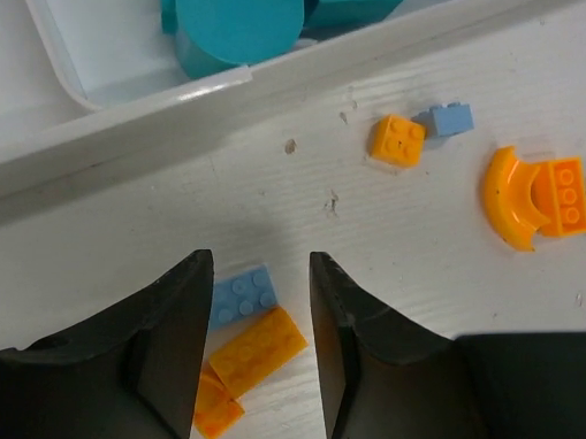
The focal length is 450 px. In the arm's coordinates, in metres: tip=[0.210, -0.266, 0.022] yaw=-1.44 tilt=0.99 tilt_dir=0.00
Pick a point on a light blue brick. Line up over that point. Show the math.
Light blue brick: at (245, 295)
Going straight down, the gripper lands at: (258, 260)
Offset right in the image ≈ -0.005 m
Offset up in the image ≈ -0.012 m
Image right, in the arm's axes = (cos(yaw), sin(yaw)) = (cos(-1.44), sin(-1.44)) = (0.130, -0.991)
Image up, in the arm's axes = (-sin(yaw), cos(yaw)) = (0.991, 0.130)
Move = offset right × image right + offset up × image up = -0.005 × (0.130, -0.991) + (-0.012) × (0.991, 0.130) = (-0.013, 0.003) m
New position = tip + move = (0.210, -0.266) + (-0.013, 0.003) = (0.197, -0.263) m
Distance to move = √((-0.013)² + 0.003²) = 0.013 m
Already lined up (within 0.02 m)? 0.013 < 0.02, so yes
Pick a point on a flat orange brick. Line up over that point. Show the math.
Flat orange brick: at (257, 351)
Going straight down, the gripper lands at: (258, 260)
Offset right in the image ≈ -0.001 m
Offset up in the image ≈ -0.032 m
Image right, in the arm's axes = (cos(yaw), sin(yaw)) = (cos(-1.44), sin(-1.44)) = (0.130, -0.991)
Image up, in the arm's axes = (-sin(yaw), cos(yaw)) = (0.991, 0.130)
Move = offset right × image right + offset up × image up = -0.001 × (0.130, -0.991) + (-0.032) × (0.991, 0.130) = (-0.032, -0.003) m
New position = tip + move = (0.210, -0.266) + (-0.032, -0.003) = (0.178, -0.269) m
Distance to move = √((-0.032)² + (-0.003)²) = 0.032 m
Already lined up (within 0.02 m)? 0.032 ≥ 0.02, so no
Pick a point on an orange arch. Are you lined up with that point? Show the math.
Orange arch: at (512, 198)
Going straight down, the gripper lands at: (258, 260)
Offset right in the image ≈ 0.104 m
Offset up in the image ≈ 0.025 m
Image right, in the arm's axes = (cos(yaw), sin(yaw)) = (cos(-1.44), sin(-1.44)) = (0.130, -0.991)
Image up, in the arm's axes = (-sin(yaw), cos(yaw)) = (0.991, 0.130)
Move = offset right × image right + offset up × image up = 0.104 × (0.130, -0.991) + 0.025 × (0.991, 0.130) = (0.038, -0.100) m
New position = tip + move = (0.210, -0.266) + (0.038, -0.100) = (0.248, -0.366) m
Distance to move = √(0.038² + (-0.100)²) = 0.107 m
Lined up (within 0.02 m)? 0.107 ≥ 0.02, so no
